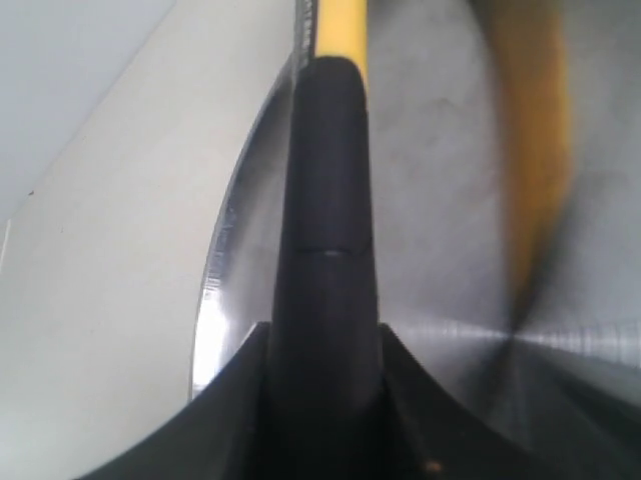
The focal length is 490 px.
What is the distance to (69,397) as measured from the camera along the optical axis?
391 millimetres

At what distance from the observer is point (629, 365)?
0.349 ft

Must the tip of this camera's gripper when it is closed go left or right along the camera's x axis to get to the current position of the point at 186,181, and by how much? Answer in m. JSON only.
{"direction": "left", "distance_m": 0.088}

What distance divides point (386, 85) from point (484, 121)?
4.8 centimetres

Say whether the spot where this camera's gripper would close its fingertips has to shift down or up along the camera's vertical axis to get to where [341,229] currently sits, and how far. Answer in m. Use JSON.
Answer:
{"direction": "up", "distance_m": 0.031}

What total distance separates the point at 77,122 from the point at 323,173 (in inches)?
21.51

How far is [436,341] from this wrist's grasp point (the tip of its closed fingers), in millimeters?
43

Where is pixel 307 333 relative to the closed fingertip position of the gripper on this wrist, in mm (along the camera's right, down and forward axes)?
(-1, -14, -42)

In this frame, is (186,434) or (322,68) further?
(322,68)

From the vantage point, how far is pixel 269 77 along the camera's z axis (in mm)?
272

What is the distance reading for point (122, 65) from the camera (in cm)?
47.1

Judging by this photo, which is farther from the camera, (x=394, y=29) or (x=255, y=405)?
(x=394, y=29)

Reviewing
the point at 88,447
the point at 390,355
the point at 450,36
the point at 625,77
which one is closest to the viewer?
the point at 390,355

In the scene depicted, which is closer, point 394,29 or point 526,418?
point 526,418

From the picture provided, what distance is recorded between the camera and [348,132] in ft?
0.307

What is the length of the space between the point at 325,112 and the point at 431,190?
7.4 cm

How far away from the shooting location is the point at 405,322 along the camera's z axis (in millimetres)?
155

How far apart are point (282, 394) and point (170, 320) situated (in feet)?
0.771

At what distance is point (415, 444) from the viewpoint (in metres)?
0.066

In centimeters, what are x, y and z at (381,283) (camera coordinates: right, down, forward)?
(2.1, 2.1, 16.6)

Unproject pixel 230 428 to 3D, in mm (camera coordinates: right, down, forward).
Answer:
(-12, 29, 71)

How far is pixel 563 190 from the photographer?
0.413ft

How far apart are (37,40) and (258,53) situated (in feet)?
0.838

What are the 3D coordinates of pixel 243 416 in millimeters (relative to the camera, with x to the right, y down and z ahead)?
(-11, 29, 73)

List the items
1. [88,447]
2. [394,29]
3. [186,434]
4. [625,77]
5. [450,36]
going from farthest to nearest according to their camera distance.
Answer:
[88,447] → [394,29] → [450,36] → [625,77] → [186,434]

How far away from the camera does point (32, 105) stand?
51.6 cm
